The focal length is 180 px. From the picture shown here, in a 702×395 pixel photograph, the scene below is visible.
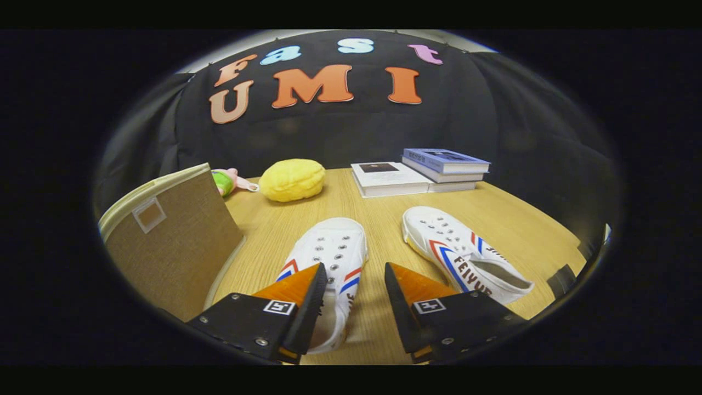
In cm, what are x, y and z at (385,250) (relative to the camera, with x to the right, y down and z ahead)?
(4.0, 7.0, 23.1)

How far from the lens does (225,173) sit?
0.42 meters

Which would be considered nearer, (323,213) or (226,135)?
(323,213)

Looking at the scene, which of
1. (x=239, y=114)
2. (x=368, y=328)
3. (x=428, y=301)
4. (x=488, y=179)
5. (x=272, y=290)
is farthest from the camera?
(x=488, y=179)

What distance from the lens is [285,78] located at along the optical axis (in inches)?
22.04

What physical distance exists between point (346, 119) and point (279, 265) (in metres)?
0.71

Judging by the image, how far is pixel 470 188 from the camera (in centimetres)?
42.4

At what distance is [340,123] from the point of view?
69.8 cm

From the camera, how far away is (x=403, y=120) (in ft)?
2.33

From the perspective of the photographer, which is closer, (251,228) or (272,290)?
(272,290)

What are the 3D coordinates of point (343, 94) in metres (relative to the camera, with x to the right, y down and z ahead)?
(-0.053, -0.545, 0.634)

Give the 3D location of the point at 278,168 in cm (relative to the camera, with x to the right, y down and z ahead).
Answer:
(-16.3, -8.8, 34.8)

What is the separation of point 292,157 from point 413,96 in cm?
64.7

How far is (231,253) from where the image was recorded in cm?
20.0

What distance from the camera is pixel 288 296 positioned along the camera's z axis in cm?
9.0

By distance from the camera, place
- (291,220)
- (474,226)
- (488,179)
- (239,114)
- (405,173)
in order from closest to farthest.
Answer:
1. (474,226)
2. (291,220)
3. (405,173)
4. (239,114)
5. (488,179)

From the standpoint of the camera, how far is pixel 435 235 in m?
0.20

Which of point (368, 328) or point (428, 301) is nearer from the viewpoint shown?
point (428, 301)

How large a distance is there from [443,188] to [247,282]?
17.98 inches

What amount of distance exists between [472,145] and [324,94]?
2.552ft

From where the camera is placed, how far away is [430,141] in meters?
0.76

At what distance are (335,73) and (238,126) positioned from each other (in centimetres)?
52.4

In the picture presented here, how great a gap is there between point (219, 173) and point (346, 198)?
1.240ft
